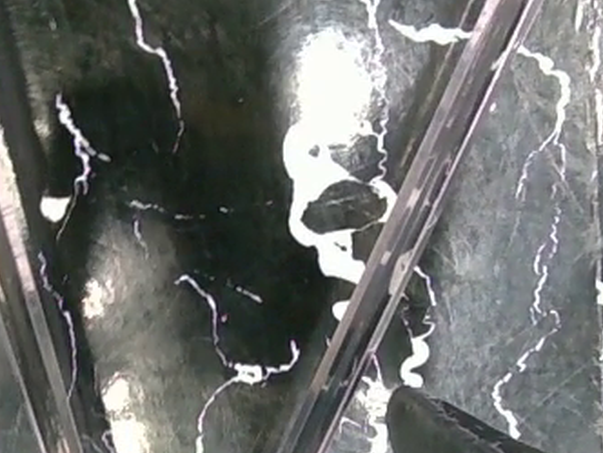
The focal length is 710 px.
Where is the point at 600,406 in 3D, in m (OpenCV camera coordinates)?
(0.069, 0.043, 0.173)

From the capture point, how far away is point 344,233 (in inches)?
6.18

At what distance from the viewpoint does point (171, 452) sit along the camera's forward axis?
16.5 centimetres

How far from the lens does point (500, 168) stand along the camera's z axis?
0.157 m

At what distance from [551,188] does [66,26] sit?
0.105 meters

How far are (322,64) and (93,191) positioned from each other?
54 mm

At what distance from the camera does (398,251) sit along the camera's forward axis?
15.9 centimetres

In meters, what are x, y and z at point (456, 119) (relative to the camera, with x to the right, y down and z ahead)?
(0.031, -0.021, 0.154)

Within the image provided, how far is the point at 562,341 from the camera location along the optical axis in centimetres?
16.8

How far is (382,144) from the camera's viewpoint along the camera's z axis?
153mm

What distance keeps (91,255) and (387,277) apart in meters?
0.065

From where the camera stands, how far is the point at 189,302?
0.515 feet

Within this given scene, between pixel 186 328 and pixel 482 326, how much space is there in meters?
0.067

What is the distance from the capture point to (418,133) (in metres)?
0.154

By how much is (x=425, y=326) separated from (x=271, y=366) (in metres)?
0.036

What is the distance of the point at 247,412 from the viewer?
165mm

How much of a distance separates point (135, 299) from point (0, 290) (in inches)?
1.21

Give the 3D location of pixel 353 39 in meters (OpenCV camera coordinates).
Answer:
(0.010, -0.036, 0.148)
